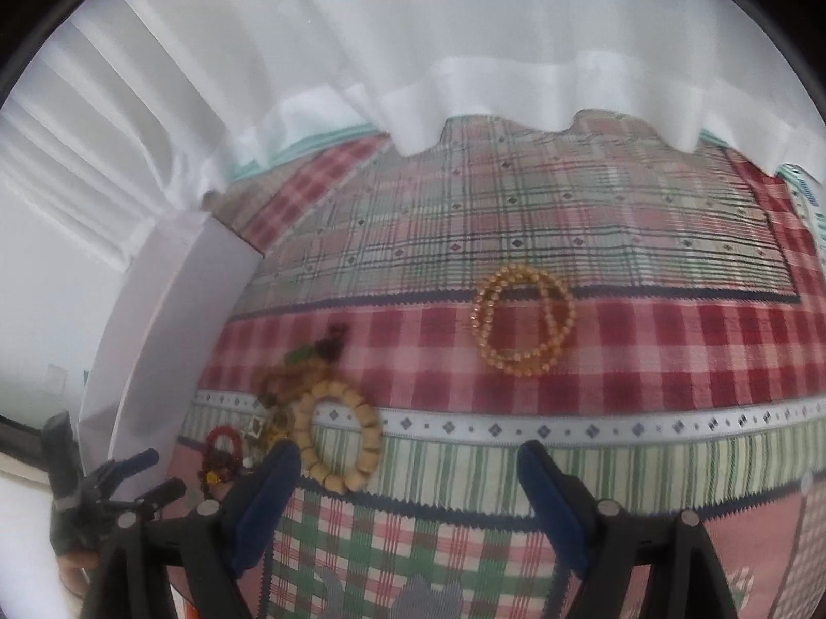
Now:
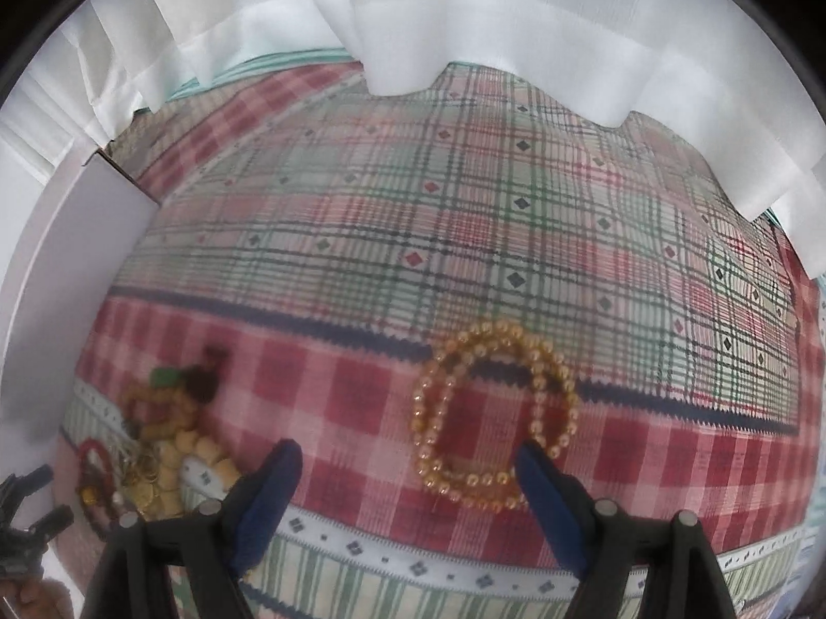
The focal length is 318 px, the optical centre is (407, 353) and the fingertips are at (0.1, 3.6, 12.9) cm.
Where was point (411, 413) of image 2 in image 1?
[471, 327]
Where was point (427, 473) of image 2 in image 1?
[487, 358]
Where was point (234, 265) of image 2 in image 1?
[341, 276]
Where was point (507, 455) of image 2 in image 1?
[536, 340]
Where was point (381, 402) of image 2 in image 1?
[453, 327]
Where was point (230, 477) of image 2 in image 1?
[355, 402]
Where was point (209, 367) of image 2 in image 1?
[333, 338]
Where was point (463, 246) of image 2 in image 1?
[483, 233]
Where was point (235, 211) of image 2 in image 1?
[332, 246]
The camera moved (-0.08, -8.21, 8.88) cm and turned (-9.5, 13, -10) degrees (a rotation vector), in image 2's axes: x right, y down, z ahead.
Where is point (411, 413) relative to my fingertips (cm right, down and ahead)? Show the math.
Same point in image 1: (471, 327)
Lens distortion: small
Corrected for the turn = (471, 327) rotated by (9.5, -13, 10) degrees = (407, 279)
Shift in y = 279 - 413 = -134 px
Pixels from centre = 279 - 353 = -74 px
Depth = (focal length · move down - pixels from centre · move ahead) / shift = (318 · (-8.21) - (-74) · 8.88) / (-134) = (-2610.78 - (-657.12)) / (-134) = -1953.66 / (-134) = 14.6 cm
Right of the camera = (x - centre x) · depth / focal length = (411 - 407) · 14.6 / 318 = 0.2 cm
Down from the camera = (y - centre y) · depth / focal length = (413 - 353) · 14.6 / 318 = 2.8 cm
Offset = (right, down, depth) - fingertips = (0.2, 2.8, 14.6) - (0.1, 3.6, 12.9) = (0.1, -0.8, 1.7) cm
Would closing now pinch that exact spot? no
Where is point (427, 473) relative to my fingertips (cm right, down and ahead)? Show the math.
Same point in image 1: (487, 358)
Lens distortion: small
Corrected for the turn = (487, 358) rotated by (9.5, -13, 10) degrees = (416, 313)
Shift in y = 313 - 473 = -160 px
Pixels from centre = 313 - 353 = -40 px
Depth = (focal length · move down - pixels from centre · move ahead) / shift = (318 · (-8.21) - (-40) · 8.88) / (-160) = (-2610.78 - (-355.2)) / (-160) = -2255.58 / (-160) = 14.1 cm
Right of the camera ≈ 0.9 cm
Down from the camera ≈ 5.6 cm
Offset = (right, down, depth) - fingertips = (0.9, 5.6, 14.1) - (0.1, 3.6, 12.9) = (0.8, 2.0, 1.2) cm
Would closing now pinch that exact spot? no
